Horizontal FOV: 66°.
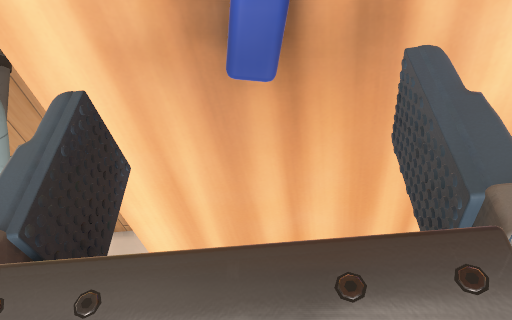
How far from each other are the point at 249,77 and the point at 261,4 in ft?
0.10

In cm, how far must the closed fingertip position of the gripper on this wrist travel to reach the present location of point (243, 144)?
8.1

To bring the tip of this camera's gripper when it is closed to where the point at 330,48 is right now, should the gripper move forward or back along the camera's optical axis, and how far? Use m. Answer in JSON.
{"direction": "forward", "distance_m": 0.037}

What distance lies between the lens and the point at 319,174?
23.0 cm

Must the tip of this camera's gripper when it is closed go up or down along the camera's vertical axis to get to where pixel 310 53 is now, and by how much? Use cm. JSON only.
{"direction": "up", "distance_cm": 3.1}

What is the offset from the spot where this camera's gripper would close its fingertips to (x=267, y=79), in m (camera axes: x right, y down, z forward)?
(0.007, -0.017, 0.023)

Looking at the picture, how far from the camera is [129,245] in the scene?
6.359ft

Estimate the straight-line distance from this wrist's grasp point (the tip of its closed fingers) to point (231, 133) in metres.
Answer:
0.07

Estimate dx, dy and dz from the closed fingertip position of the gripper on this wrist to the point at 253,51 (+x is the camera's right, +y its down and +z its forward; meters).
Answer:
(0.002, -0.025, 0.013)

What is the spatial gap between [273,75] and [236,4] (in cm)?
3.2

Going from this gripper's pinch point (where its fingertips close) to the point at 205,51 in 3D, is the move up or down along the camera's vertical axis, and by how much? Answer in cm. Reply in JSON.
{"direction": "up", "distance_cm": 3.2}

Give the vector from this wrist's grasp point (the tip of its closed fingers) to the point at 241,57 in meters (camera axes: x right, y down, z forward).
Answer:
(-0.003, -0.023, 0.015)

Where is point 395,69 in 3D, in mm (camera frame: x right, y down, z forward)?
(62, -40, 176)

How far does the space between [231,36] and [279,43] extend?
17 mm

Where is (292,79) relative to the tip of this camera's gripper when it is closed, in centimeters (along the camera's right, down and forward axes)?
(1.9, -2.2, 4.9)

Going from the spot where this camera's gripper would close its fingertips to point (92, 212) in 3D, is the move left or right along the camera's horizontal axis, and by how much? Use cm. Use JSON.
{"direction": "left", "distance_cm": 4.6}

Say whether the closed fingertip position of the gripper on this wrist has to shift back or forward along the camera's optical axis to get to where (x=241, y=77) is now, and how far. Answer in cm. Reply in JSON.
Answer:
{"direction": "forward", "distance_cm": 2.2}

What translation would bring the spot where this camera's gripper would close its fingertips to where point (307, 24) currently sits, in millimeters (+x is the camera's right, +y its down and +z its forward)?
(23, -40, 29)

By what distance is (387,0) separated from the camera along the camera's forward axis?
0.15 m

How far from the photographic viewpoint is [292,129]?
203mm
